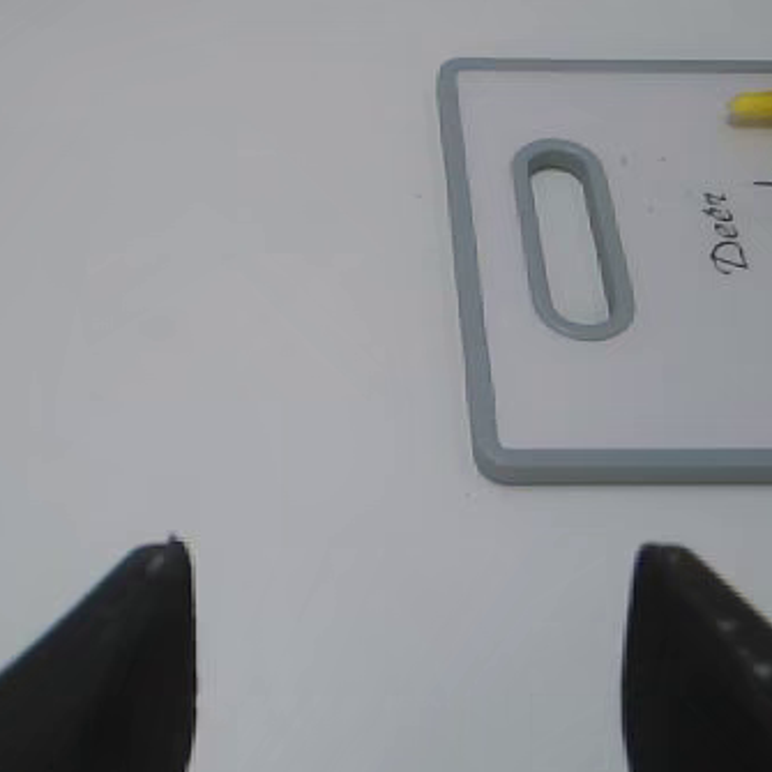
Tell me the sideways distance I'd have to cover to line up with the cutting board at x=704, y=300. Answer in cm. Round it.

right 12

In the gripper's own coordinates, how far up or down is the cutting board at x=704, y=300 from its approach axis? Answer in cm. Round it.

down 7

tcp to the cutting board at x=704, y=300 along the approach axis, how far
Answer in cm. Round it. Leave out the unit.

32

